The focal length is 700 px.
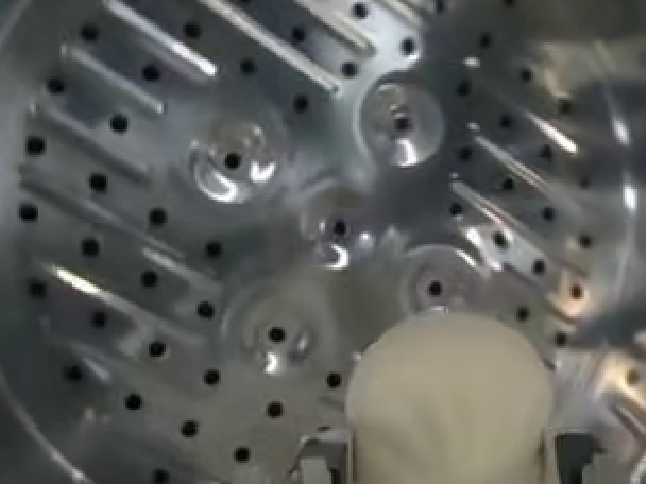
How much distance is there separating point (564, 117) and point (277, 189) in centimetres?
13.4

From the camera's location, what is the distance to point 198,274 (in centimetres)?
29.0

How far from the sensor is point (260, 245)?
29.2 centimetres

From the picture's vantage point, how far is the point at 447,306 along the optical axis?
303 mm

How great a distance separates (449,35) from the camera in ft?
0.988

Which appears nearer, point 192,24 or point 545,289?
point 192,24

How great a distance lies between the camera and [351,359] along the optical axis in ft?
0.986

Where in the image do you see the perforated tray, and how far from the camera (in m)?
(160, 245), 0.286 m

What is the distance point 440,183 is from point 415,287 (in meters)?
0.046

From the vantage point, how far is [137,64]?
0.917ft

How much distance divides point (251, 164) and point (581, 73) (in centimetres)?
15.4

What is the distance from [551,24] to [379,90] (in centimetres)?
8.7

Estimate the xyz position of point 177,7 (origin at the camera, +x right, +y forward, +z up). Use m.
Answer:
(-0.054, 0.281, 0.089)

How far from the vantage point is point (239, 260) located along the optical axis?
291 mm

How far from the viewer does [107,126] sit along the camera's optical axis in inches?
10.98

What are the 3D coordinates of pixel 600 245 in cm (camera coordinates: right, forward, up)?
(13.0, 31.3, -0.1)

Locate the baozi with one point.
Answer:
(449, 415)
